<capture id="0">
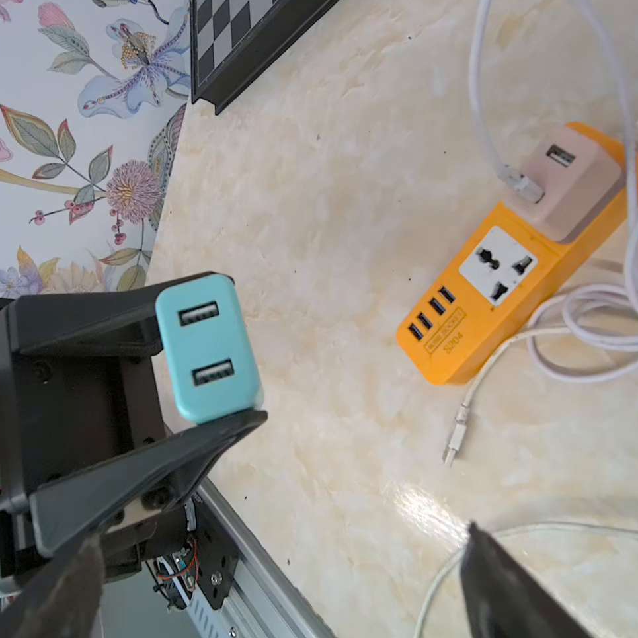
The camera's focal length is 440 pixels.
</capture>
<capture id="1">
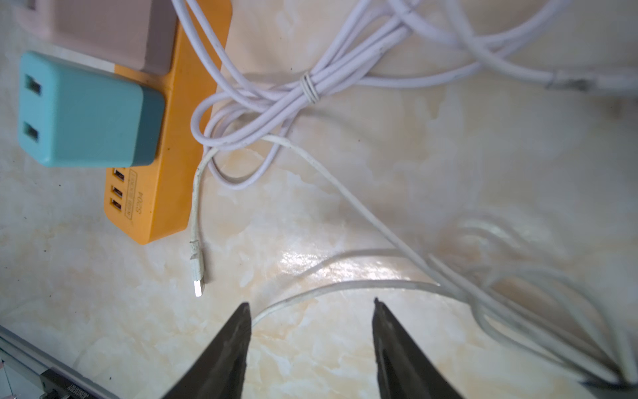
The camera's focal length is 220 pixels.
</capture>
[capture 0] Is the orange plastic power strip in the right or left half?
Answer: right
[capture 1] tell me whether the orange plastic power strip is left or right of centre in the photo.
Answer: left
